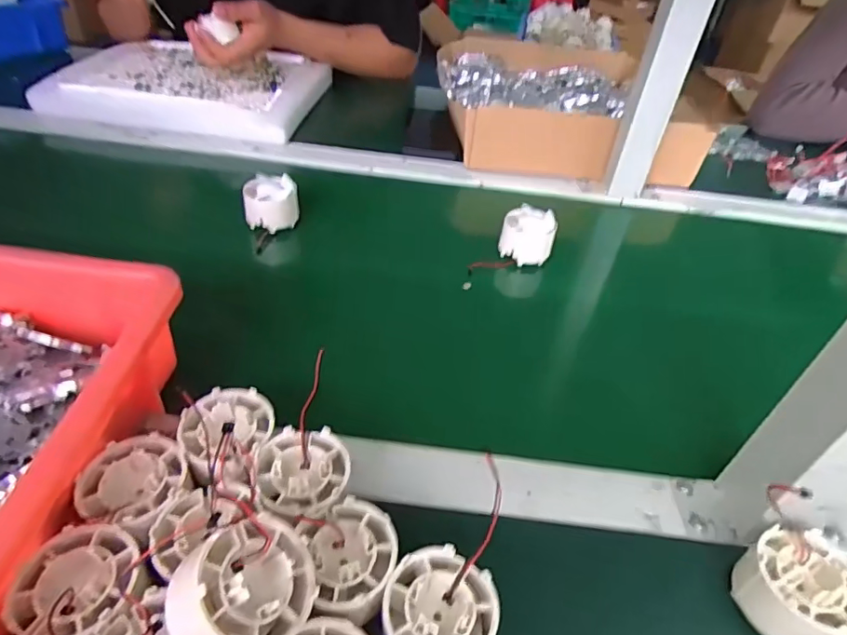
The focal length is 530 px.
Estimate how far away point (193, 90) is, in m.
0.723
